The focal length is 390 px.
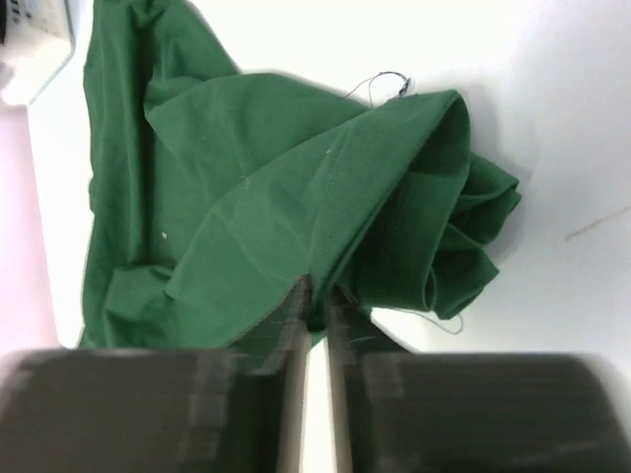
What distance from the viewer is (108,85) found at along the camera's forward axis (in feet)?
1.161

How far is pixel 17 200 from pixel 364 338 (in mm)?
860

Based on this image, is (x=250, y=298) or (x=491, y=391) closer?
(x=491, y=391)

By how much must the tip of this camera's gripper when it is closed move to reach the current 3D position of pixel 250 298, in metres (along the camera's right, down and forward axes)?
(-0.053, 0.029, 0.153)

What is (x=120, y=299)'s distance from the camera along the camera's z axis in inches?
14.96

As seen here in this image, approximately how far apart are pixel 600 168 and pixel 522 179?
0.028 metres

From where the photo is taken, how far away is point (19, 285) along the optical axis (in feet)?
2.410

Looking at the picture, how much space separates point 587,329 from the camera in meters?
0.158

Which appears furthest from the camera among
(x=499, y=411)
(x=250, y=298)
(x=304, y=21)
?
(x=250, y=298)

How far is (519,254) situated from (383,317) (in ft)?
0.278

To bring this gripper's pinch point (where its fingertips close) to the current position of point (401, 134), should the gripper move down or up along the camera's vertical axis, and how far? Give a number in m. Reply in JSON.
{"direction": "up", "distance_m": 0.058}

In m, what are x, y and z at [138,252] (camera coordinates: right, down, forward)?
(-0.191, 0.014, 0.403)

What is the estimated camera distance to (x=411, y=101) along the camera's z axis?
0.565ft

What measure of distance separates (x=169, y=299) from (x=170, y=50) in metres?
0.227

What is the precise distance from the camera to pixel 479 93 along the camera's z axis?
0.173 m

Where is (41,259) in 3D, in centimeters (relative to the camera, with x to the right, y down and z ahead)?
(-55.0, 4.0, 75.4)

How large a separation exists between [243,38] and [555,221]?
0.773 feet

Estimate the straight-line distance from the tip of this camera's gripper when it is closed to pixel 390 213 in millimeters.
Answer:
42

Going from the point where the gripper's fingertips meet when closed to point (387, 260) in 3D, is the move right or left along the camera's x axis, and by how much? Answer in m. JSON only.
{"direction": "right", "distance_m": 0.029}

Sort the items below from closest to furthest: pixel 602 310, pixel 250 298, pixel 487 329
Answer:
1. pixel 602 310
2. pixel 487 329
3. pixel 250 298

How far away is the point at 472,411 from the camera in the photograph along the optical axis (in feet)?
0.103

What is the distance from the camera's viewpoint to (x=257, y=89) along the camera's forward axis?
249 millimetres

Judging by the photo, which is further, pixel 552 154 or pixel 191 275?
pixel 191 275

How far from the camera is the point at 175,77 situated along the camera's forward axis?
31.4 cm

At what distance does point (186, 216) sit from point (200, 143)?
80 mm

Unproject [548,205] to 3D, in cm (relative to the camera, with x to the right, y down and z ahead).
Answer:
(9.7, -1.4, 16.1)

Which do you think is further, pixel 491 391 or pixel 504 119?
pixel 504 119
